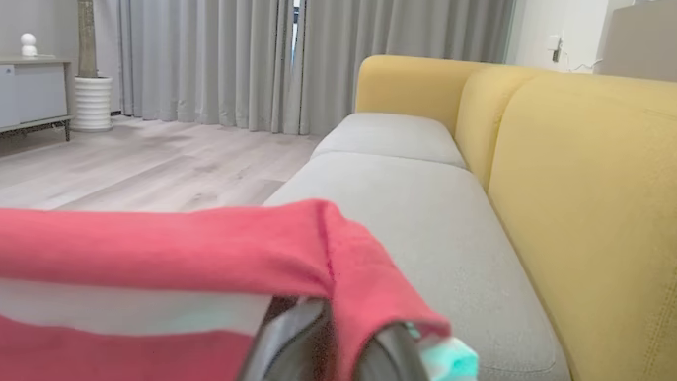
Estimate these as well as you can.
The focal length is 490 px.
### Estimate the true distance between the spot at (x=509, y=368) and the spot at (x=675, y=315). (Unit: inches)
7.7in

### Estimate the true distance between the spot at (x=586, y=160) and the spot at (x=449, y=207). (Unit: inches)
15.1in

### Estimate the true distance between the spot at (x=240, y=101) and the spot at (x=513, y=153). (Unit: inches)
110.4in

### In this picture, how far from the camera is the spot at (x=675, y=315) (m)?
0.515m

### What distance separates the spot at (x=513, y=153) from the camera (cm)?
128.0cm

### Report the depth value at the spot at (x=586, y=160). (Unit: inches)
30.3in

